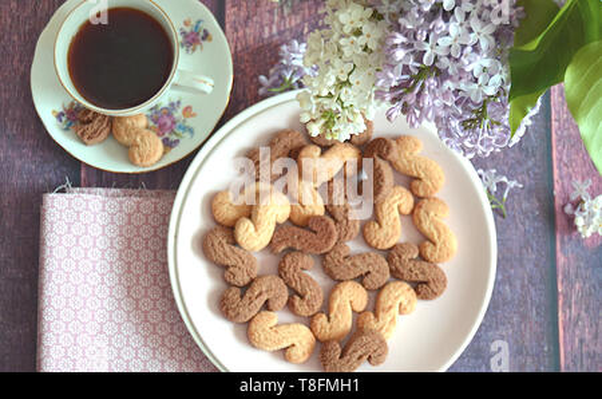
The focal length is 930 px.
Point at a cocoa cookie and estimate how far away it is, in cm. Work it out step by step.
Position in the image: (307, 237)
Opposite edges: (270, 243), (337, 232)
Apparent span = √((337 − 270)² + (243 − 232)²) = 68 px
Physical span ≈ 4.9 cm
Distance = focal length × physical span ÷ apparent span = 930 × 4.9 ÷ 68 = 67.0 cm
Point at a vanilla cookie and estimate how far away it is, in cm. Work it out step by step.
Position in the image: (281, 338)
Opposite edges: (249, 324), (312, 350)
Apparent span = √((312 − 249)² + (350 − 324)²) = 68 px
Physical span ≈ 4.8 cm
Distance = focal length × physical span ÷ apparent span = 930 × 4.8 ÷ 68 = 65.6 cm
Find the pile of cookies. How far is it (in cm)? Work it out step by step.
Position in the image: (333, 251)
Opposite edges: (226, 317), (443, 181)
Apparent span = √((443 − 226)² + (317 − 181)²) = 256 px
Physical span ≈ 18.4 cm
Distance = focal length × physical span ÷ apparent span = 930 × 18.4 ÷ 256 = 66.8 cm
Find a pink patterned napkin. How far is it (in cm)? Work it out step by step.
Position in the image: (110, 285)
Opposite edges: (87, 189), (129, 370)
Apparent span = √((129 − 87)² + (370 − 189)²) = 186 px
Physical span ≈ 13.5 cm
Distance = focal length × physical span ÷ apparent span = 930 × 13.5 ÷ 186 = 67.5 cm
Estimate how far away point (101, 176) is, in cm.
68.6
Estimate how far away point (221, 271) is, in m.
0.669
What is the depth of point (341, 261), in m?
0.668
